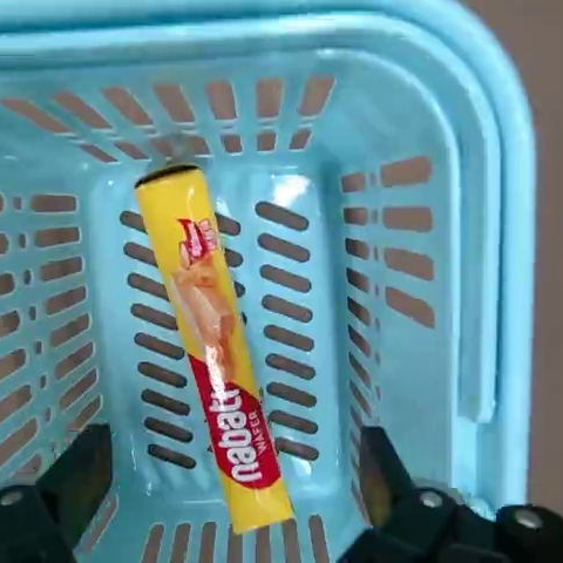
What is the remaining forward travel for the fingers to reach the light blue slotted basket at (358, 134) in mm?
about 81 millimeters
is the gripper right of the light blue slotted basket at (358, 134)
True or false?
false
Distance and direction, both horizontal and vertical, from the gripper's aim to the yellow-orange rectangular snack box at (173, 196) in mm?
left 36 millimeters, up 86 millimeters
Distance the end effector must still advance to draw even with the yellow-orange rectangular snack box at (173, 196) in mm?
about 73 millimeters
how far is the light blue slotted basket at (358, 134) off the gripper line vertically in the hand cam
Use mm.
up 116 millimeters
